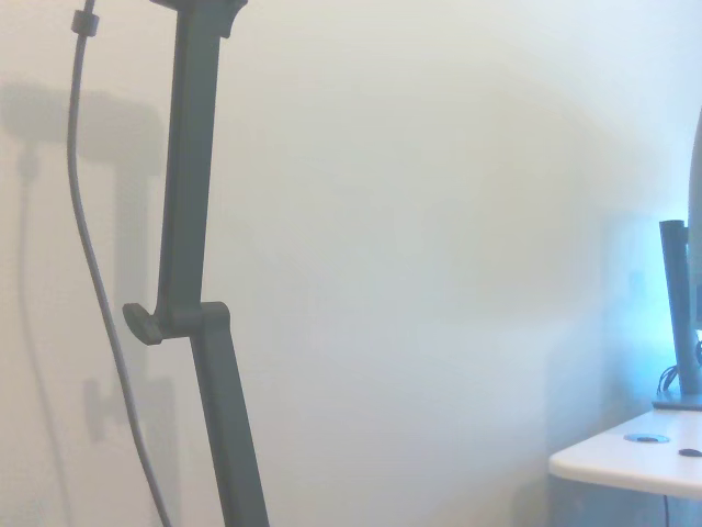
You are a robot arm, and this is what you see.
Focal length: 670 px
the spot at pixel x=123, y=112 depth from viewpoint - 54.6 centimeters
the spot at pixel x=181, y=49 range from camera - 44.7 centimeters
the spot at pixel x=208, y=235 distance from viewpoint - 61.5 centimeters
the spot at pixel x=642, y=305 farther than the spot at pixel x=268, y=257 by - 84.1 centimeters
